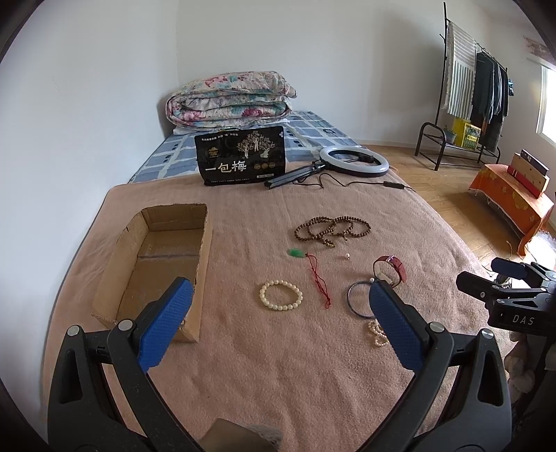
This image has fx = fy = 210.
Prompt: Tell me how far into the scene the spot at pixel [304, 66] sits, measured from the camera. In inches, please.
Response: 53.2 in

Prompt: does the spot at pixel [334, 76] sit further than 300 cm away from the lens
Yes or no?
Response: no

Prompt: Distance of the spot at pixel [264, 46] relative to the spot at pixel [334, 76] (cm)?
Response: 61.1 cm

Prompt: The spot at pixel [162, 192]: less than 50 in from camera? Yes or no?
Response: yes

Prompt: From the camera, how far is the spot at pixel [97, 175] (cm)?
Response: 48.0 cm

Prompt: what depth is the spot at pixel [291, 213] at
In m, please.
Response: 0.480 m

